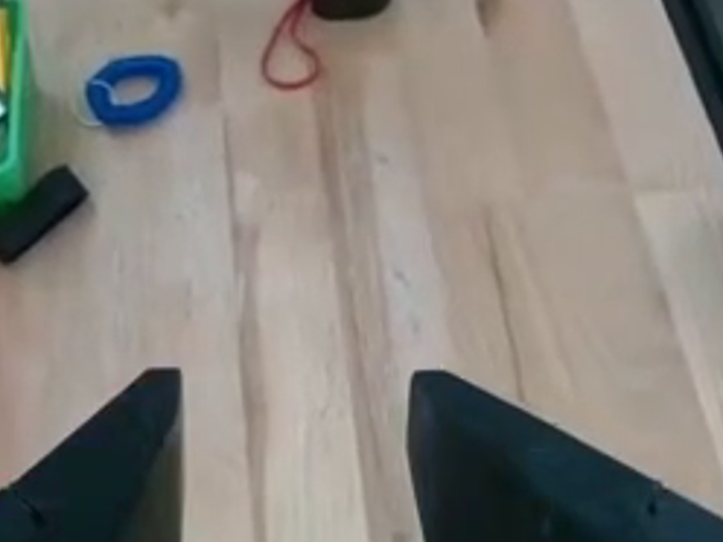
So how far away from us is the spot at pixel (683, 351) in this picture? Round it. Don't use digits.

Seventeen inches

Which of the spot at pixel (42, 441) and the spot at pixel (674, 33) is at the front, depth-wise?

The spot at pixel (42, 441)

please estimate depth for the spot at pixel (269, 7)
Round it. Don't use digits.

Twenty-one inches

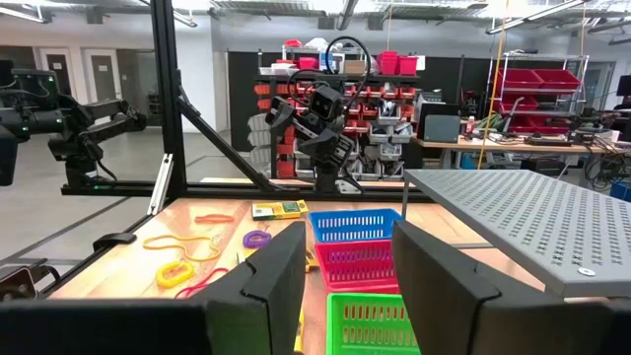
So how far away from us is the spot at pixel (38, 166) in this picture? Round it. Don't use digits.

One hundred sixty inches

Which of the spot at pixel (328, 196) and the spot at pixel (250, 218) is at the front, depth-wise?

The spot at pixel (250, 218)

please estimate depth for the spot at pixel (587, 236)
Round it. Don't use digits.

Eleven inches

